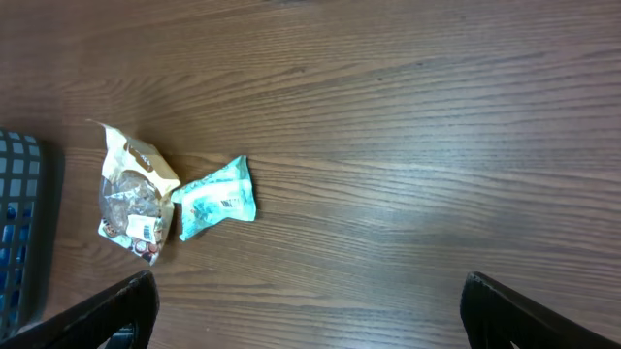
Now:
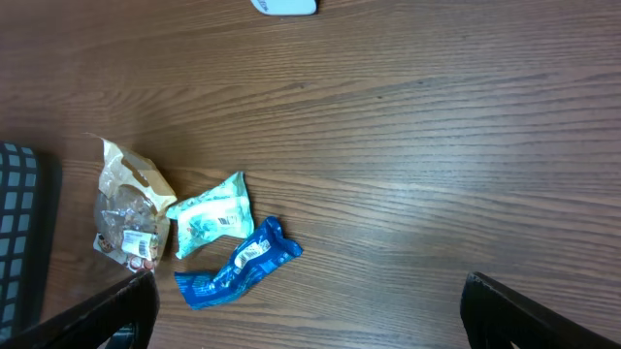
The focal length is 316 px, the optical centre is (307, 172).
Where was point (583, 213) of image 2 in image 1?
[580, 188]
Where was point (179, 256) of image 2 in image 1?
[183, 238]
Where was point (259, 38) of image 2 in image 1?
[260, 23]
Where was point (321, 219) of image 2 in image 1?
[323, 200]
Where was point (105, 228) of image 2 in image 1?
[109, 213]
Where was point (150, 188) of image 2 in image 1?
[154, 172]
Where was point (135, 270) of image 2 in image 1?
[140, 255]
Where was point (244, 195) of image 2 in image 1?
[246, 178]
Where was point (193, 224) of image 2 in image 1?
[196, 206]
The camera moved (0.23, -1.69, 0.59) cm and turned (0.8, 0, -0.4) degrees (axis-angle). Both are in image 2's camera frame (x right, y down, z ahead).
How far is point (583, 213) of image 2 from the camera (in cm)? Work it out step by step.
Same point in image 1: (580, 188)
Lens distortion: small
Corrected for the turn = (580, 188) rotated by (-0.8, 0, 0.4) degrees = (580, 194)
Disparity in y = 194 − 213 = -19 px
Pixels from centre = 194 − 172 = 22 px
Depth = (focal length × move down − pixels from centre × move ahead) / disparity = (316 × (-1.69) − 22 × 0.59) / (-19) = (-534.04 − 12.98) / (-19) = -547.02 / (-19) = 28.8 cm
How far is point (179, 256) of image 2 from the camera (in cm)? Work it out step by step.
Same point in image 1: (183, 238)
Lens distortion: small
Corrected for the turn = (183, 238) rotated by (-0.8, 0, 0.4) degrees = (182, 242)
Disparity in y = 242 − 256 = -14 px
Pixels from centre = 242 − 172 = 70 px
Depth = (focal length × move down − pixels from centre × move ahead) / disparity = (316 × (-1.69) − 70 × 0.59) / (-14) = (-534.04 − 41.3) / (-14) = -575.34 / (-14) = 41.1 cm
